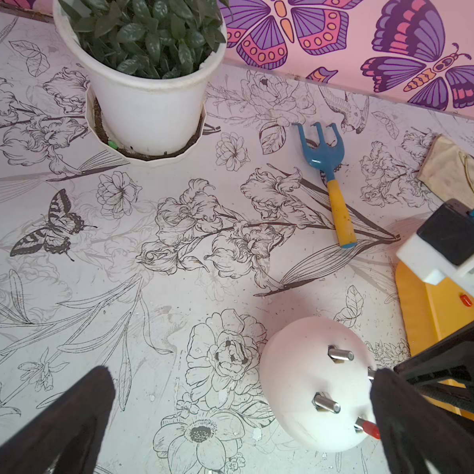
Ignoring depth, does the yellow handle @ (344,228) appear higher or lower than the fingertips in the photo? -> Higher.
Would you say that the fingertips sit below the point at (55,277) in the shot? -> Yes.
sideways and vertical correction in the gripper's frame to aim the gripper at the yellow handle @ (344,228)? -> Right by 6.0 in, then down by 3.4 in.
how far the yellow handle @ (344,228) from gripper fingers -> 13.6 in.
